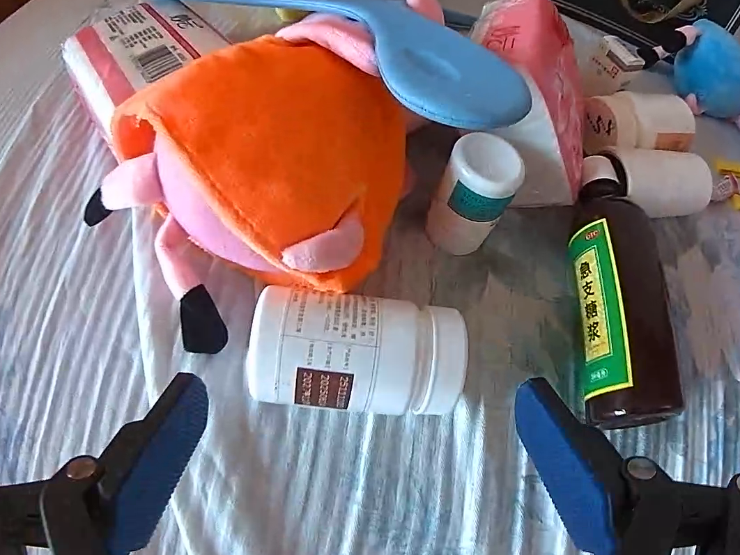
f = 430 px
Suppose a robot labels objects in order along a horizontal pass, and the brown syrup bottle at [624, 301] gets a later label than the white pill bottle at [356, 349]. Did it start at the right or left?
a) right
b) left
b) left
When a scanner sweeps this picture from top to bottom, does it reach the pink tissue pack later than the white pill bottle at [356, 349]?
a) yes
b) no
b) no
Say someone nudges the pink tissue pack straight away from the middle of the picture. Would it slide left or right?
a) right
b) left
a) right
